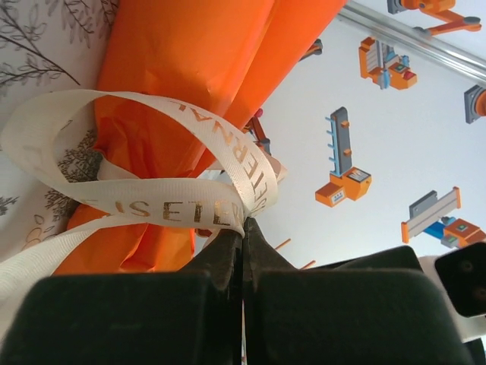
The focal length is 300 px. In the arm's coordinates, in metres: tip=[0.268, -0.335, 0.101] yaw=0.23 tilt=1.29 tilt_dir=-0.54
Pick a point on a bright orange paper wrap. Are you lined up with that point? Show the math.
Bright orange paper wrap: at (215, 55)
Going straight down, the gripper lands at: (103, 165)
Gap right in the picture ~ 0.061 m
Gap up in the picture ~ 0.032 m
Picture right, in the arm's axes = (cos(yaw), sin(yaw)) = (cos(0.23), sin(0.23)) = (0.974, 0.228)
Picture up, in the arm's axes = (-sin(yaw), cos(yaw)) = (-0.228, 0.974)
Move = gap right * picture right + gap up * picture up = 0.061 * (0.974, 0.228) + 0.032 * (-0.228, 0.974) = (0.052, 0.045) m
Goal = tip + move = (0.268, -0.335) + (0.052, 0.045) = (0.320, -0.290) m
Distance to move = sqrt(0.052**2 + 0.045**2) = 0.069 m
Lined up (within 0.02 m)? 0.069 >= 0.02, so no
